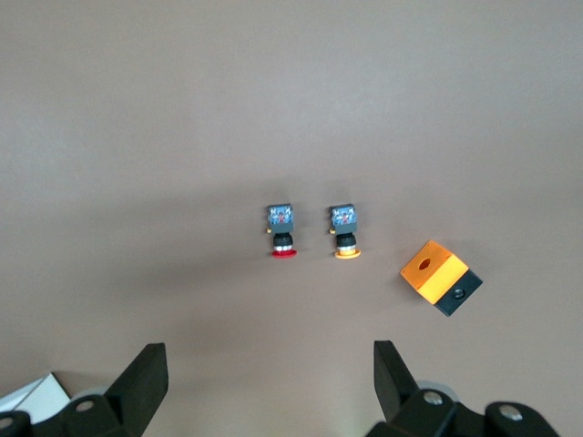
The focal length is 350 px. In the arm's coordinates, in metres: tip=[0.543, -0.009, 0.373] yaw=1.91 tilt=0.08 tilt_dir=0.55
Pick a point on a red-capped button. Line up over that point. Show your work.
Red-capped button: at (282, 235)
Going straight down, the gripper lands at: (279, 214)
Offset right in the image ≈ 0.004 m
Offset up in the image ≈ -0.031 m
Image right, in the arm's axes = (cos(yaw), sin(yaw)) = (cos(1.91), sin(1.91)) = (-0.333, 0.943)
Image up, in the arm's axes = (-sin(yaw), cos(yaw)) = (-0.943, -0.333)
Move = offset right × image right + offset up × image up = 0.004 × (-0.333, 0.943) + (-0.031) × (-0.943, -0.333) = (0.028, 0.014) m
Goal = tip + move = (0.543, -0.009) + (0.028, 0.014) = (0.571, 0.005) m
Length of the move = √(0.028² + 0.014²) = 0.031 m
Already lined up (within 0.02 m)? 0.031 ≥ 0.02, so no
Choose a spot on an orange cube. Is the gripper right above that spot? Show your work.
Orange cube: at (437, 276)
Going straight down, the gripper lands at: (279, 214)
Offset right in the image ≈ 0.217 m
Offset up in the image ≈ -0.083 m
Image right, in the arm's axes = (cos(yaw), sin(yaw)) = (cos(1.91), sin(1.91)) = (-0.333, 0.943)
Image up, in the arm's axes = (-sin(yaw), cos(yaw)) = (-0.943, -0.333)
Move = offset right × image right + offset up × image up = 0.217 × (-0.333, 0.943) + (-0.083) × (-0.943, -0.333) = (0.006, 0.232) m
Goal = tip + move = (0.543, -0.009) + (0.006, 0.232) = (0.549, 0.223) m
Length of the move = √(0.006² + 0.232²) = 0.232 m
Lined up (within 0.02 m)? 0.232 ≥ 0.02, so no
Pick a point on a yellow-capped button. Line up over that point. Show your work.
Yellow-capped button: at (344, 232)
Going straight down, the gripper lands at: (279, 214)
Offset right in the image ≈ 0.094 m
Offset up in the image ≈ -0.028 m
Image right, in the arm's axes = (cos(yaw), sin(yaw)) = (cos(1.91), sin(1.91)) = (-0.333, 0.943)
Image up, in the arm's axes = (-sin(yaw), cos(yaw)) = (-0.943, -0.333)
Move = offset right × image right + offset up × image up = 0.094 × (-0.333, 0.943) + (-0.028) × (-0.943, -0.333) = (-0.005, 0.098) m
Goal = tip + move = (0.543, -0.009) + (-0.005, 0.098) = (0.538, 0.089) m
Length of the move = √((-0.005)² + 0.098²) = 0.098 m
Already lined up (within 0.02 m)? 0.098 ≥ 0.02, so no
